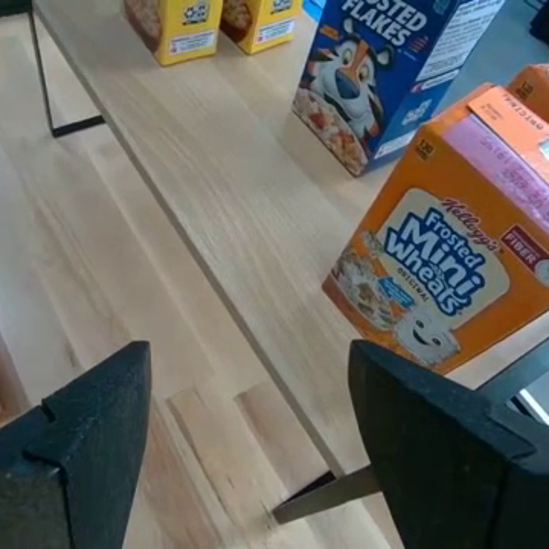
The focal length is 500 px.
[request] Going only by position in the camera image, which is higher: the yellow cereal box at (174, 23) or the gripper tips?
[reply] the yellow cereal box at (174, 23)
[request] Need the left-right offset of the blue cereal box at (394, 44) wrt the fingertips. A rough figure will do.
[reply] right: 8 cm
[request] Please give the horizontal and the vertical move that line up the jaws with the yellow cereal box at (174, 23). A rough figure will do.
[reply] left: 3 cm / up: 10 cm
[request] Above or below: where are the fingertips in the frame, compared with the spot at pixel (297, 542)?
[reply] above
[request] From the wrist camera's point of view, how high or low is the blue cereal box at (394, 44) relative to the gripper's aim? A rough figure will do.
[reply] up: 8 cm
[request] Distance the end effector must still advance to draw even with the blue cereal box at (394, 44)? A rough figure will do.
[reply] 18 cm
